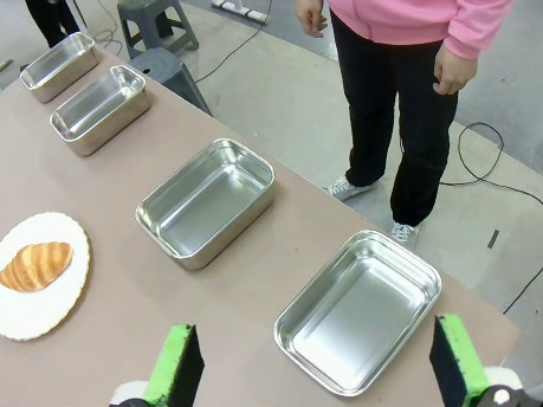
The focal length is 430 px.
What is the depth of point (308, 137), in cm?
190.9
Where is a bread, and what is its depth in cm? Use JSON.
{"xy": [37, 264], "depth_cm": 55.6}
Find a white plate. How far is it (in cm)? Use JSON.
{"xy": [21, 316], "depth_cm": 54.6}
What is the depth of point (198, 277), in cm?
56.7
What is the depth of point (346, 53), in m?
1.10
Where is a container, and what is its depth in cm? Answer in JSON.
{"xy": [355, 316], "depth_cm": 51.3}
